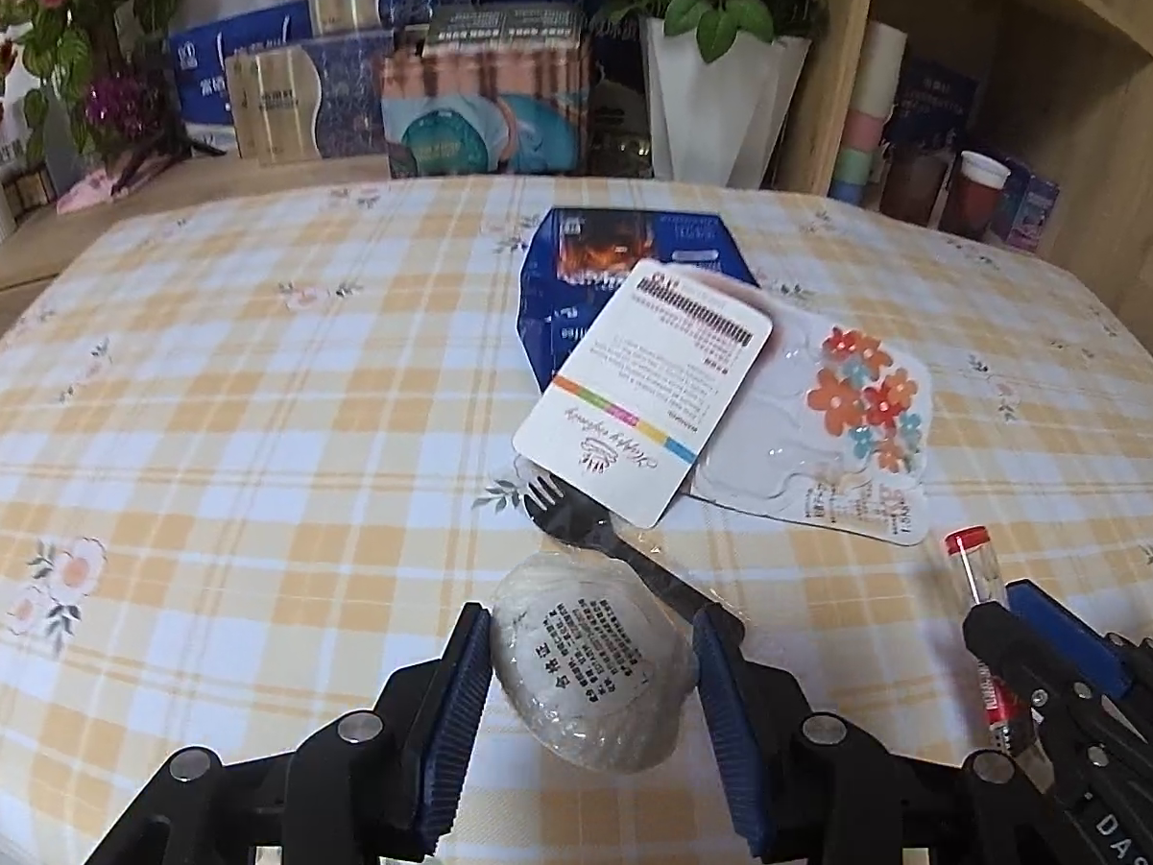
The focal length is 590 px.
the white card near column 650, row 394 width across (mm) ... 69
range the yellow plaid cloth near column 208, row 401 to the flowered blister pack near column 842, row 422 (mm) ... 333
point-to-point distance the white card near column 650, row 394–the black plastic fork near column 603, row 532 (mm) ... 60
farther of the black plastic fork near column 603, row 532 and the yellow plaid cloth near column 208, row 401 ... yellow plaid cloth
nearest pick (the lighter near column 972, row 570, the white card near column 650, row 394) ... lighter
